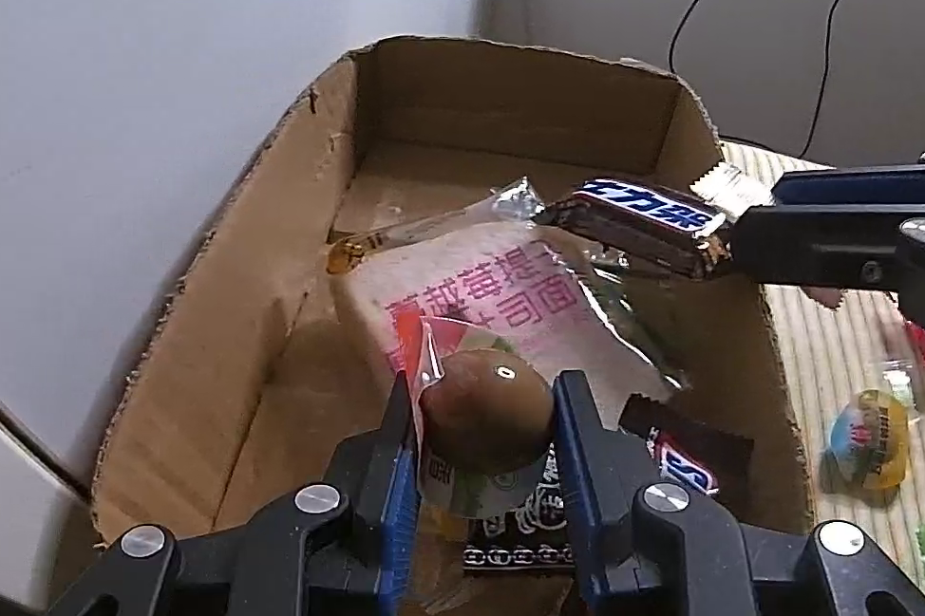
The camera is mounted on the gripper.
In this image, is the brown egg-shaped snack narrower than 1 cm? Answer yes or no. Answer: No.
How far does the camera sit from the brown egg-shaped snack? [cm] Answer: About 10.0 cm.
